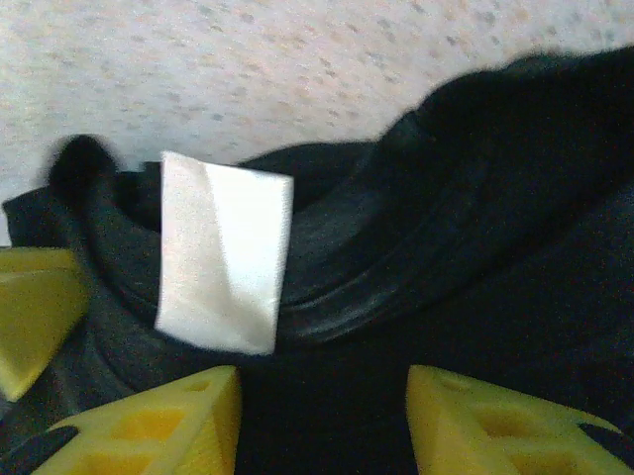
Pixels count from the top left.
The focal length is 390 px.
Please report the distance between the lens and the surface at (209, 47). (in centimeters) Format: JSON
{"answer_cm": 16.1}

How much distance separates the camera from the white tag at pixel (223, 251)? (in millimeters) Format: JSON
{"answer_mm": 108}

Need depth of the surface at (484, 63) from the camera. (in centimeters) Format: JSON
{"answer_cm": 11.9}

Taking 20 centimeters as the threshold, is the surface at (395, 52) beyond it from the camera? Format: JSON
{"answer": false}

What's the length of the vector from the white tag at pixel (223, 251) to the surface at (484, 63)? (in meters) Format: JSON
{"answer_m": 0.098}

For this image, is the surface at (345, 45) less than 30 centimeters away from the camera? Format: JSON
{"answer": true}

